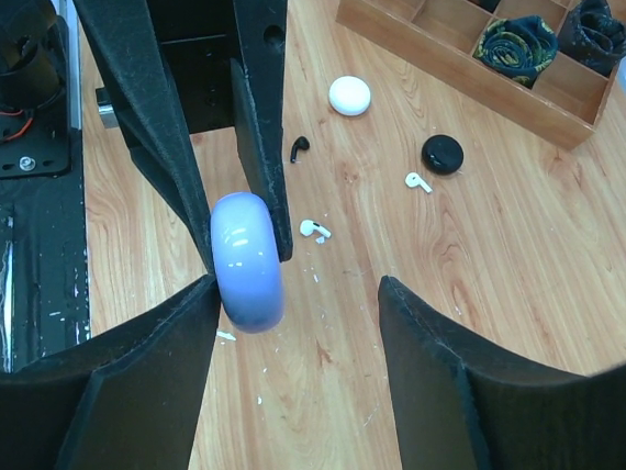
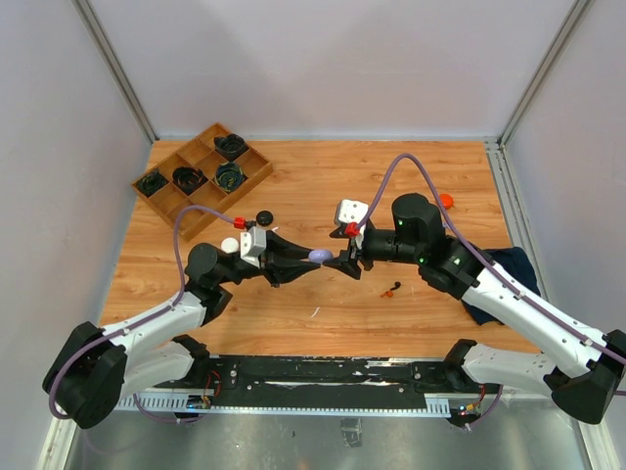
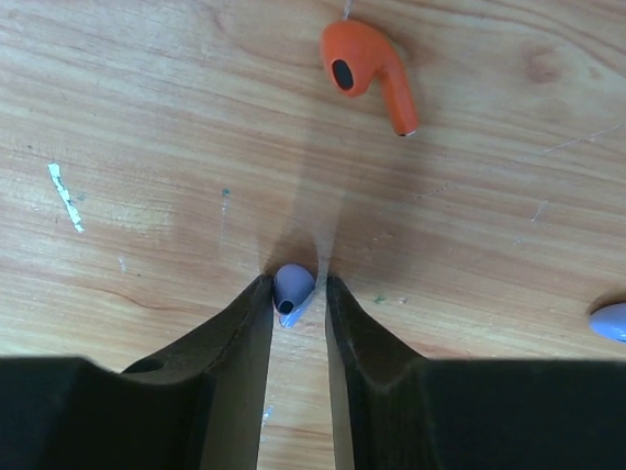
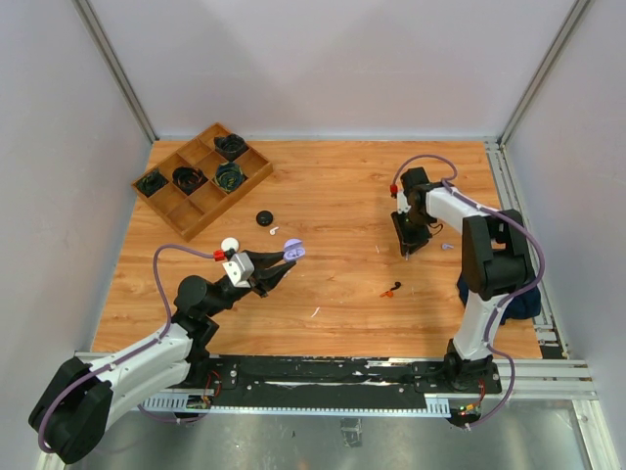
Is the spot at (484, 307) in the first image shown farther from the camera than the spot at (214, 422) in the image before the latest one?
Yes.
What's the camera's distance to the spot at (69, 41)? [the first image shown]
Around 48.1 cm.
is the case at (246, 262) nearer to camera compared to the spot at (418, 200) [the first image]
Yes.
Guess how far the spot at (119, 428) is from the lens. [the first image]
Around 7.4 cm.
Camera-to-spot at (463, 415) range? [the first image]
Around 6.6 cm.
